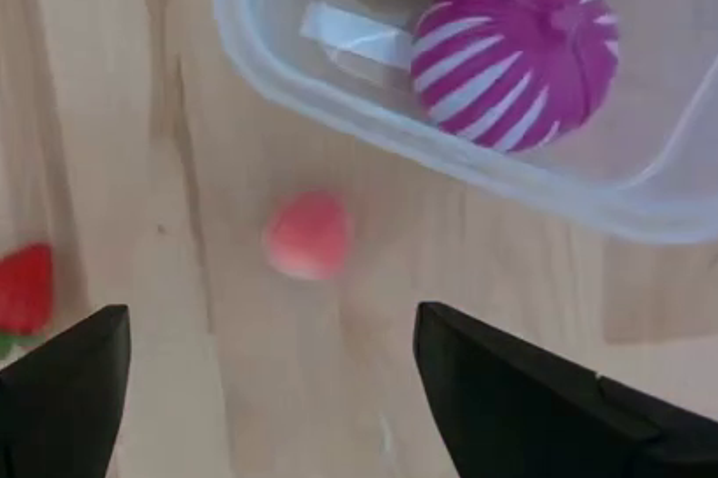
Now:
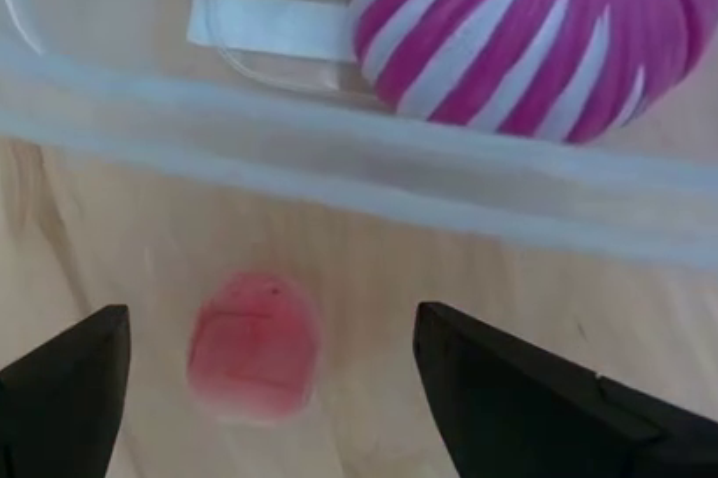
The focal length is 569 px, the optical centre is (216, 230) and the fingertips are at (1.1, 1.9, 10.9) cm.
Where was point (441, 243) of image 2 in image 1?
[429, 176]
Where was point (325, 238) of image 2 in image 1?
[360, 160]
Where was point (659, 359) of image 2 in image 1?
[536, 276]
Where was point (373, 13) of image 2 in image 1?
[426, 57]
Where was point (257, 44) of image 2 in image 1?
[343, 45]
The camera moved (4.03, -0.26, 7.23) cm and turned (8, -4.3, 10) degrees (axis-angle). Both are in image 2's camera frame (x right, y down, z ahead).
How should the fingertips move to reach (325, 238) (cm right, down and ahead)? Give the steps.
In image 1: (360, 160)
Lens distortion: small
Without the rotation = (360, 160) rotated by (-8, 4.3, -10) degrees = (397, 211)
Parallax in x = 397 - 325 = 72 px
Pixels from centre = 397 - 216 = 181 px
Depth = (focal length * move right - pixels from centre * move ahead) / parallax = (569 * 4.03 - 181 * 7.23) / 72 = (2293.07 - 1308.63) / 72 = 984.44 / 72 = 13.7 cm
Right of the camera = (x - centre x) * depth / focal length = (325 - 216) * 13.7 / 569 = 2.6 cm
Down from the camera = (y - centre y) * depth / focal length = (238 - 230) * 13.7 / 569 = 0.2 cm
From the fingertips = (right, down, depth) - fingertips = (2.6, 0.2, 13.7) - (1.1, 1.9, 10.9) = (1.5, -1.7, 2.8) cm
If I closed now, would that point be between the fingertips? no
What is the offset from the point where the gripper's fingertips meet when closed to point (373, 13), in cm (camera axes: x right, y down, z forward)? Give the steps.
In image 1: (426, 57)
Lens distortion: small
Without the rotation = (426, 57) rotated by (-8, 4.3, -10) degrees = (441, 100)
Parallax in y = 100 - 13 = 87 px
Pixels from centre = 100 - 230 = -130 px
Depth = (focal length * move down - pixels from centre * move ahead) / parallax = (569 * (-0.26) - (-130) * 7.23) / 87 = (-147.94 - (-939.9)) / 87 = 791.96 / 87 = 9.1 cm
Right of the camera = (x - centre x) * depth / focal length = (373 - 216) * 9.1 / 569 = 2.5 cm
Down from the camera = (y - centre y) * depth / focal length = (13 - 230) * 9.1 / 569 = -3.5 cm
From the fingertips = (right, down, depth) - fingertips = (2.5, -3.5, 9.1) - (1.1, 1.9, 10.9) = (1.4, -5.4, -1.8) cm
If I closed now, would that point be between the fingertips? no
